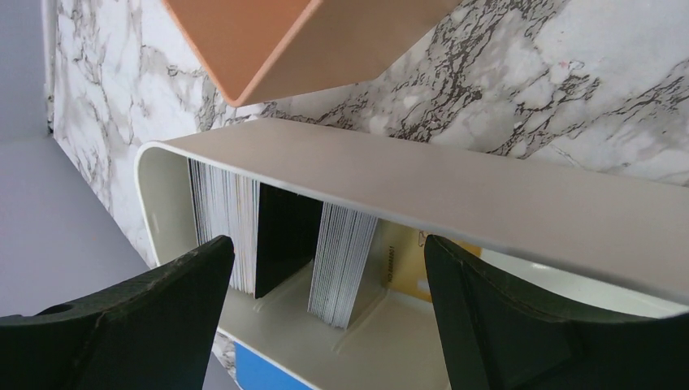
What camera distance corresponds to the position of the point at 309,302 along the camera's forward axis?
18.8 cm

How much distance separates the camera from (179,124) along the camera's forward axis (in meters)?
0.279

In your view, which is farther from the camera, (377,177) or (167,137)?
(167,137)

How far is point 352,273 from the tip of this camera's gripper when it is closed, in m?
0.025

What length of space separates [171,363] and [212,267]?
0.035 metres

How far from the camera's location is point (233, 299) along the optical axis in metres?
0.199

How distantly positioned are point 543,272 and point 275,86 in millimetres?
140

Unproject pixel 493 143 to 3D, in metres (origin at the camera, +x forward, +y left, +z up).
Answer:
(0.155, -0.064, 0.025)

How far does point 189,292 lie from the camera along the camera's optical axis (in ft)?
0.344

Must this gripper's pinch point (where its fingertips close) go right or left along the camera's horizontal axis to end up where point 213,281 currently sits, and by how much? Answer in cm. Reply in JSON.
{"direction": "left", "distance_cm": 4.0}

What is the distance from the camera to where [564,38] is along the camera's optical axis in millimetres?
129

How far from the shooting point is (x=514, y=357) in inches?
2.91

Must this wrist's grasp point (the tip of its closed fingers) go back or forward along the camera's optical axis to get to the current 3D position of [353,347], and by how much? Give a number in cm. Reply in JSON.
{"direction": "forward", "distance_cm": 2.7}

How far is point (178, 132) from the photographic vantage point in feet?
0.929

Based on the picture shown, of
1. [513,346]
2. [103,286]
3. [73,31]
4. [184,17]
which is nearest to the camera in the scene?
[513,346]

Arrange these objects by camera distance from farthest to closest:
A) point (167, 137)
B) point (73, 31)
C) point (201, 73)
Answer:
point (73, 31), point (167, 137), point (201, 73)

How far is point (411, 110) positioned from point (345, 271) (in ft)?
0.276

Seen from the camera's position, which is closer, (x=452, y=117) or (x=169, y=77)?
(x=452, y=117)

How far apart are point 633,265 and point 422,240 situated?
0.110 metres

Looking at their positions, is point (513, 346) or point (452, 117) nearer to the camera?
point (513, 346)

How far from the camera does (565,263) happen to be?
0.266 ft

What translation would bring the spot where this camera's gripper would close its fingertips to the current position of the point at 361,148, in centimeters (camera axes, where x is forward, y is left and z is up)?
(1.0, -1.3, 4.2)

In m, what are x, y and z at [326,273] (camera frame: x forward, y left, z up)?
(0.173, 0.011, -0.036)

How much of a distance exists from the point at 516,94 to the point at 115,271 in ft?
1.565

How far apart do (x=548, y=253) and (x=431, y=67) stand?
0.344 feet

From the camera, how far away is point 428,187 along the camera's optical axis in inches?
4.70

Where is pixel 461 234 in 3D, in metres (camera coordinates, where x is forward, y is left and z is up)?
(0.092, -0.030, -0.009)
